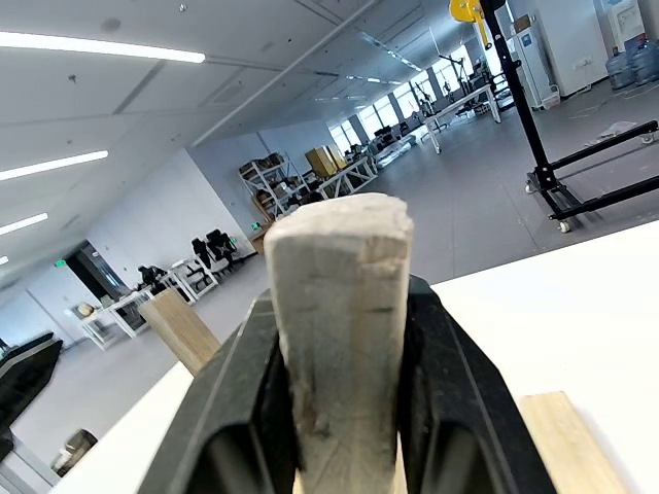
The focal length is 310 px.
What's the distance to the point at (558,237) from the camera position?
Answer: 66.8 in
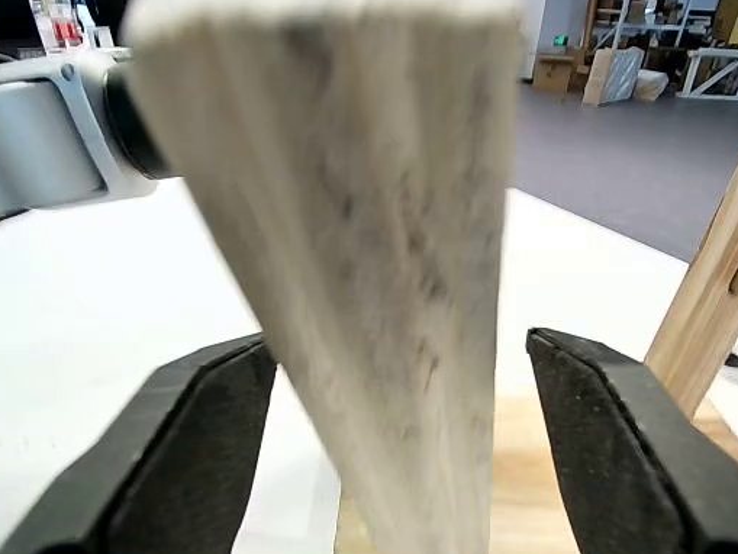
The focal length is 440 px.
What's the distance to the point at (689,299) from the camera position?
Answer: 6.5 in
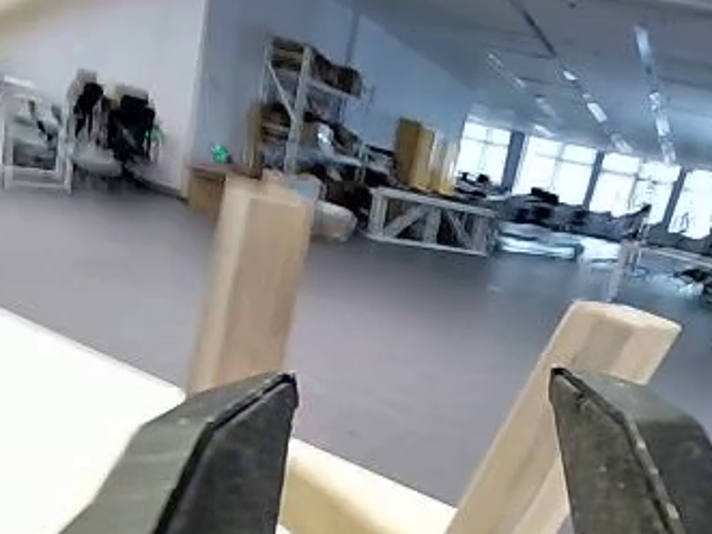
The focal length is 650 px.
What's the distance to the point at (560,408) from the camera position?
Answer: 3.6 in
